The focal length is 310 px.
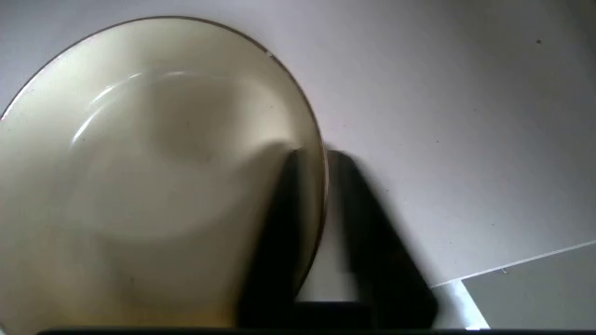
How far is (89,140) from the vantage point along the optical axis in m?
0.166

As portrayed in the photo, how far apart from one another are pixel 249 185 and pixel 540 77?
17.0cm

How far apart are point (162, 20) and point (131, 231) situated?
4.34 inches

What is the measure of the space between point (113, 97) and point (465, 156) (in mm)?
197

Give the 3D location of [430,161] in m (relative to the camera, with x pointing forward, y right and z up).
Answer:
(0.169, 0.075, 0.002)

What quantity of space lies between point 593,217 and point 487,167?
50 mm

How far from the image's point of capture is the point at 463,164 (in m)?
0.166

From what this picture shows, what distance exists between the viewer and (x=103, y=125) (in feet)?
0.551

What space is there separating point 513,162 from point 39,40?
0.331 meters

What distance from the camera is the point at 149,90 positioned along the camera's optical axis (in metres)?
0.170

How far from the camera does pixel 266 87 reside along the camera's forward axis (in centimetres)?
16.0

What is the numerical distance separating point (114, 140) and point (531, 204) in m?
0.226

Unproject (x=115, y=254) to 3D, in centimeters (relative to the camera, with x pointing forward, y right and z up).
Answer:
(16.1, -9.5, -4.7)

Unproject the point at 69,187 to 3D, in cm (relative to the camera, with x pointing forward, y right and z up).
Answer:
(16.1, -12.0, -1.2)

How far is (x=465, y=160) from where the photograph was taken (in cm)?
16.7

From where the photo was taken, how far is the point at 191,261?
0.524 ft

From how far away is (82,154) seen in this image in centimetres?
16.5

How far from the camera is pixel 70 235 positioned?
0.157 m
